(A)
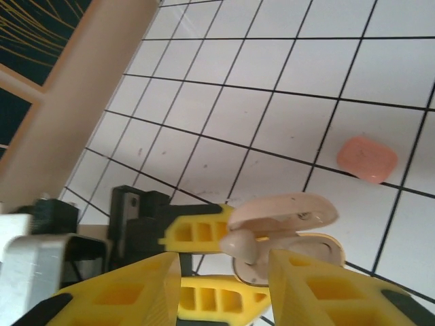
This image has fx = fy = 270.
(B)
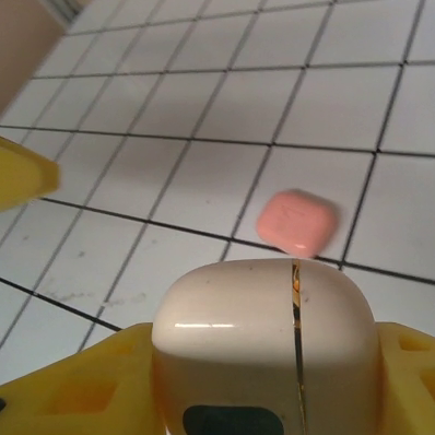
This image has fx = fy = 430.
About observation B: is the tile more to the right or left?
right
